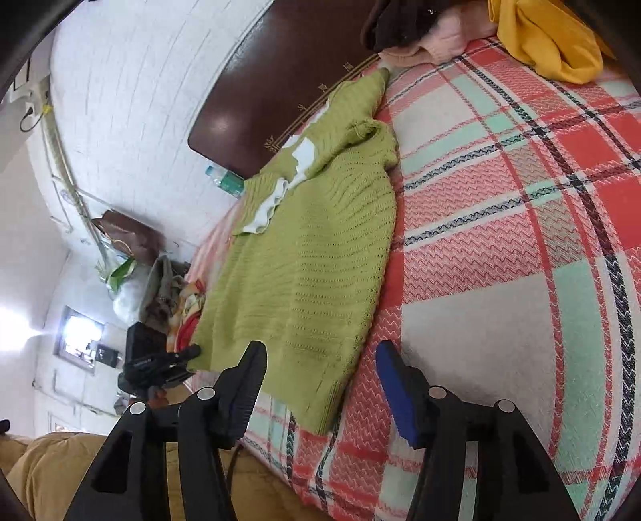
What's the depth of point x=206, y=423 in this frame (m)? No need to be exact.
0.06m
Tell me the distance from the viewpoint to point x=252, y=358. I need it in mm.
100mm
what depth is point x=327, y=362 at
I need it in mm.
156mm
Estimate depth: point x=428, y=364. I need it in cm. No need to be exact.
11cm
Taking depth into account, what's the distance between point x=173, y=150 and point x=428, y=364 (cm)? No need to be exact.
87cm
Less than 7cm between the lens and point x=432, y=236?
no
